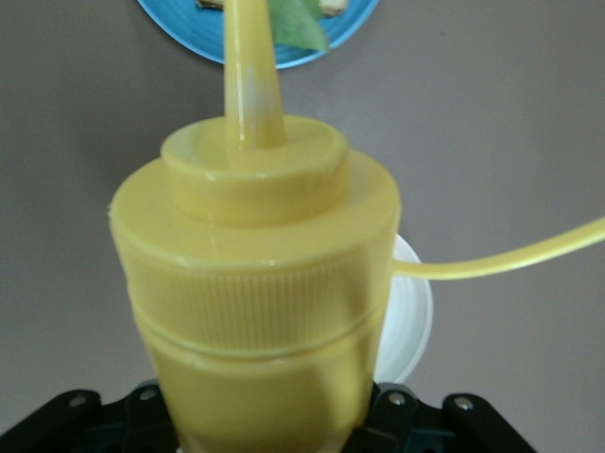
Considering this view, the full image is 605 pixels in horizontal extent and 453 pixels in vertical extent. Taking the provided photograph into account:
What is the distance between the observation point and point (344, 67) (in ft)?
0.97

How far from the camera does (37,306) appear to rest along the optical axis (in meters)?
0.31

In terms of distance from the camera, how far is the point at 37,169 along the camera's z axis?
288mm

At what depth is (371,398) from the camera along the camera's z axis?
0.12 meters

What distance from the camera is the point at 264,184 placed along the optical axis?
6.7 cm

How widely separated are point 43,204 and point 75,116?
0.08 metres

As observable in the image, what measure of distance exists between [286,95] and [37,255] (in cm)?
24.6

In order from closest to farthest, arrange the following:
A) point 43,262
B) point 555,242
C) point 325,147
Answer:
point 325,147 < point 43,262 < point 555,242

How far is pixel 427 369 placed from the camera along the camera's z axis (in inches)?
14.54

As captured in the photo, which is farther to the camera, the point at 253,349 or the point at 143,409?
the point at 143,409

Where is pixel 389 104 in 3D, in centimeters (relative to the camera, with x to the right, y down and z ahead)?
(7.1, -10.4, 30.6)

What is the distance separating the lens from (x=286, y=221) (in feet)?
0.23

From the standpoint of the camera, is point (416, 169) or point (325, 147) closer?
point (325, 147)

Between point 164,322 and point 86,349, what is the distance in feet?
1.04

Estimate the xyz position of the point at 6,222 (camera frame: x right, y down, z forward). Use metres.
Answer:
(-0.242, -0.005, 0.294)

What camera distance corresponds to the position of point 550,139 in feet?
1.08

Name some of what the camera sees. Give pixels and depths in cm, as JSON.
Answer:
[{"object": "yellow squeeze bottle", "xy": [256, 282], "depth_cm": 6.3}]

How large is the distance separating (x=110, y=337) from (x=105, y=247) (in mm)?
84
